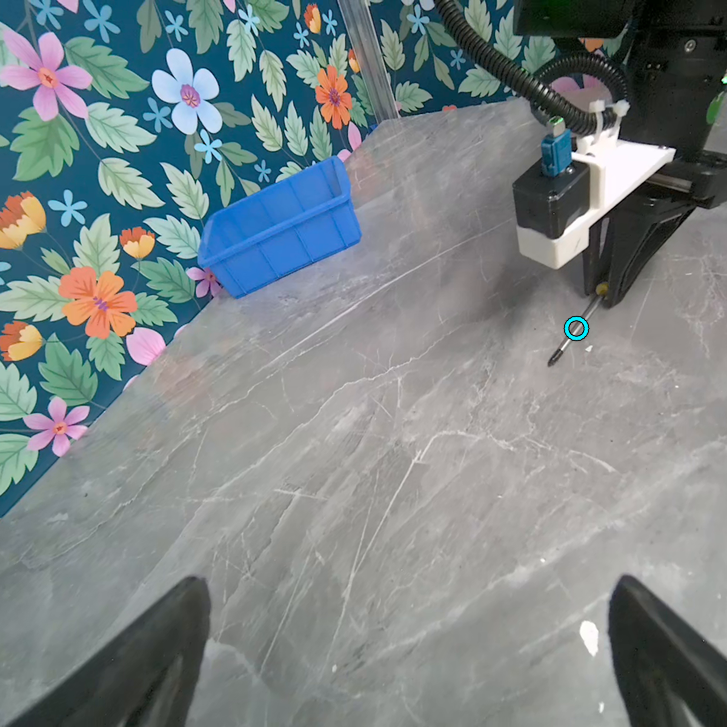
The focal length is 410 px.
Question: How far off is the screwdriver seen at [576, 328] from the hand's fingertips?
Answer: The screwdriver seen at [576, 328] sits 274 mm from the gripper's fingertips.

